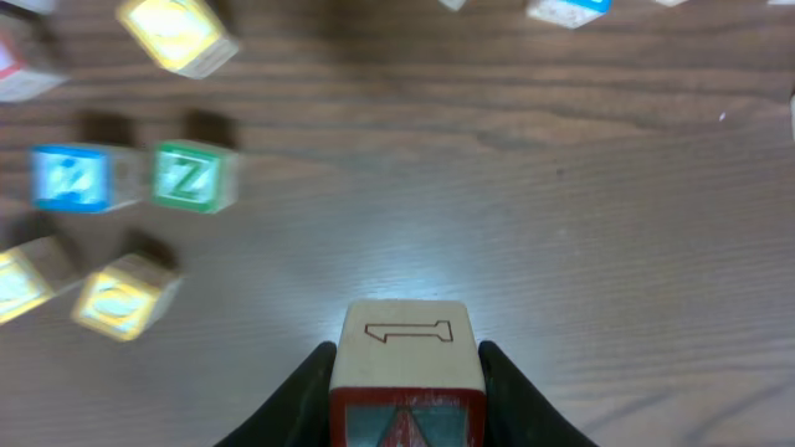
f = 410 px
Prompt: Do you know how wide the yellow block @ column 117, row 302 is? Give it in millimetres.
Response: That'd be about 34 millimetres.

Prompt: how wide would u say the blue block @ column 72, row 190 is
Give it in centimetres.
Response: 3 centimetres or so.

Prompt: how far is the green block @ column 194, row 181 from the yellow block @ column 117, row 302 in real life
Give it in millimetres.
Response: Around 75 millimetres, point to point.

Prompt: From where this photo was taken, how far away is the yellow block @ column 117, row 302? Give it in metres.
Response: The yellow block @ column 117, row 302 sits about 0.20 metres away.

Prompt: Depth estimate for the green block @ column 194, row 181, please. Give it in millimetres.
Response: Roughly 192 millimetres.

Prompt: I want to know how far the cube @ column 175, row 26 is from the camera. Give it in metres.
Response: Around 0.18 metres.

